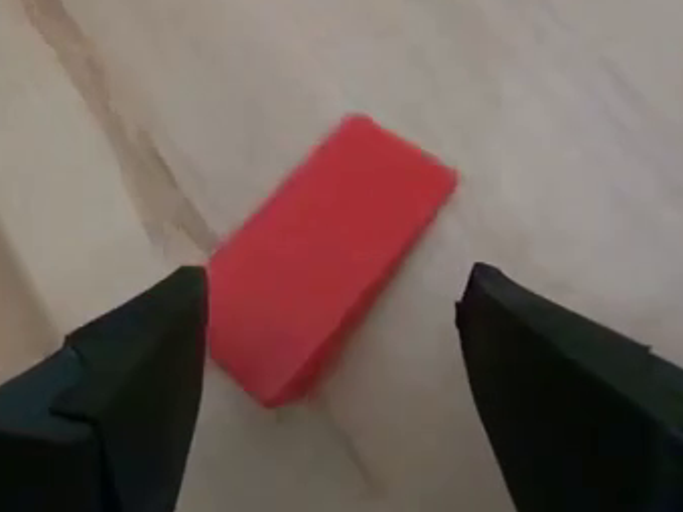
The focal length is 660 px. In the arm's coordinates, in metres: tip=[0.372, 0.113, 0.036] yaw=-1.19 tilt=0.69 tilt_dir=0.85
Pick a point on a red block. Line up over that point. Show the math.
Red block: at (301, 267)
Going straight down, the gripper lands at: (378, 298)
Offset right in the picture ≈ -0.014 m
Offset up in the picture ≈ 0.007 m
Picture right, in the arm's axes = (cos(yaw), sin(yaw)) = (cos(-1.19), sin(-1.19)) = (0.372, -0.928)
Picture up, in the arm's axes = (-sin(yaw), cos(yaw)) = (0.928, 0.372)
Move = offset right × picture right + offset up × picture up = -0.014 × (0.372, -0.928) + 0.007 × (0.928, 0.372) = (0.001, 0.016) m
Goal = tip + move = (0.372, 0.113) + (0.001, 0.016) = (0.373, 0.129) m
Length of the move = √(0.001² + 0.016²) = 0.016 m
Already lined up (within 0.02 m)? 0.016 < 0.02, so yes
